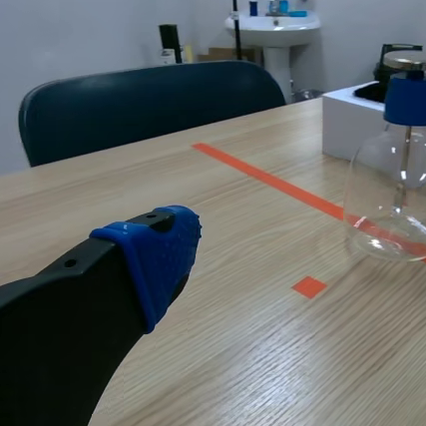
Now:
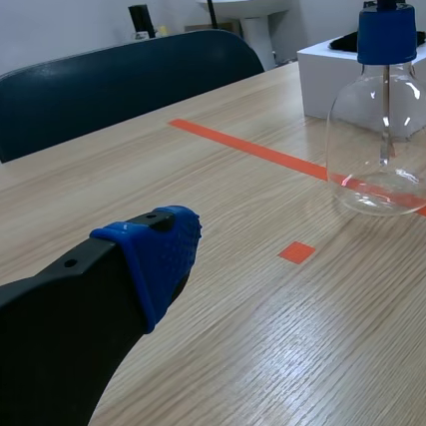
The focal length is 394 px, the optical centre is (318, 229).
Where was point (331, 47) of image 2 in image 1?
[355, 94]
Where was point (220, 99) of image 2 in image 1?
[243, 127]
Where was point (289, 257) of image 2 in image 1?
[302, 291]
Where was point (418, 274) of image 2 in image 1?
[421, 320]
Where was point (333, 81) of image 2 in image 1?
[354, 125]
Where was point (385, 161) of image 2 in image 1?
[398, 209]
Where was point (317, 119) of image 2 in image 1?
[334, 158]
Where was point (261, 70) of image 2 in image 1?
[283, 103]
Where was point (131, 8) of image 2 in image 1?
[161, 27]
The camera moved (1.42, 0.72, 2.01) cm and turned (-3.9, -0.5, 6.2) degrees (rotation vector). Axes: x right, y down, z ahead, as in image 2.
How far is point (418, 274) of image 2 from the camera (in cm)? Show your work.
Match in image 1: (421, 320)
Lens distortion: small
With the camera's turn undone = (421, 320) rotated by (3.9, 0.5, -6.2) degrees = (431, 281)
Parallax in x = 431 - 418 = 13 px
Pixels from centre = 431 - 318 = 113 px
Depth = (focal length × move right - pixels from centre × move ahead) / parallax = (394 × 1.42 - 113 × 2.01) / 13 = (559.48 - 227.13) / 13 = 332.35 / 13 = 25.6 cm
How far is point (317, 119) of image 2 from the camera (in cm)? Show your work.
Match in image 1: (334, 158)
Lens distortion: small
With the camera's turn undone = (334, 158) rotated by (3.9, 0.5, -6.2) degrees = (328, 128)
Parallax in x = 328 - 317 = 11 px
Pixels from centre = 328 - 318 = 10 px
Depth = (focal length × move right - pixels from centre × move ahead) / parallax = (394 × 1.42 - 10 × 2.01) / 11 = (559.48 - 20.1) / 11 = 539.38 / 11 = 49.0 cm
